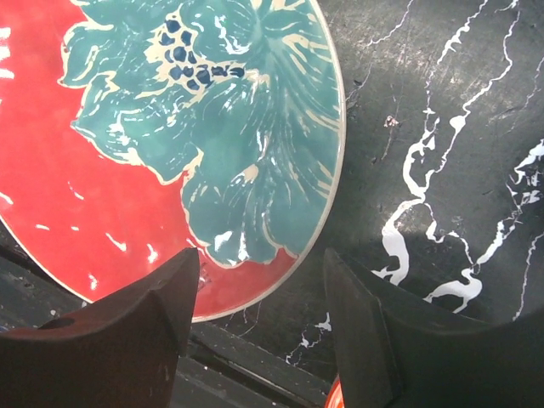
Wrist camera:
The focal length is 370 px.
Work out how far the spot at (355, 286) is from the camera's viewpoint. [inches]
4 inches.
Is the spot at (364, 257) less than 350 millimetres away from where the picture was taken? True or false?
True.
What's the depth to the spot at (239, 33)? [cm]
17 centimetres.
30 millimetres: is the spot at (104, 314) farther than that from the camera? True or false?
True.
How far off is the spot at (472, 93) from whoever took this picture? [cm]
18 centimetres.
